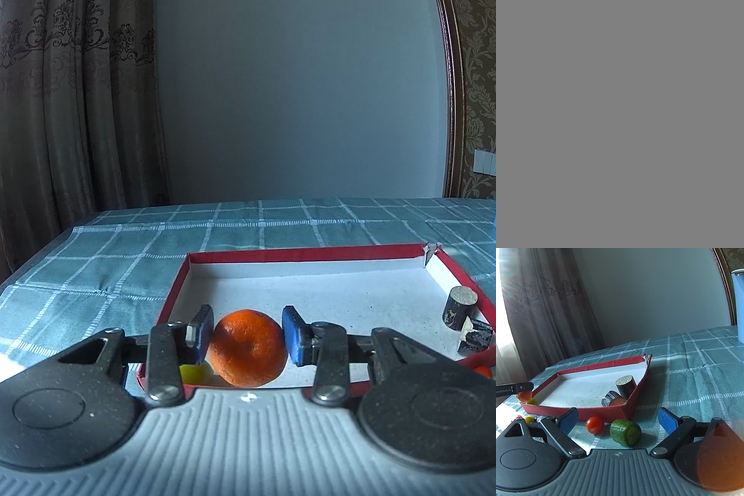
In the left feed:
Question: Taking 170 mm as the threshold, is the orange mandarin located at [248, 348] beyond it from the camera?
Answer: No.

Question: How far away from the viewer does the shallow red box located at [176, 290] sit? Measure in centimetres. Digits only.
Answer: 28.2

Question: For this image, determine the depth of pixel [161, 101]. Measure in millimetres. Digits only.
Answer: 1161

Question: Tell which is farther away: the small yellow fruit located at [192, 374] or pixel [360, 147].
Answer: pixel [360, 147]

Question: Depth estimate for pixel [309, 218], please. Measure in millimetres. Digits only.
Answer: 524

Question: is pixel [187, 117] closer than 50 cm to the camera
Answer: No.

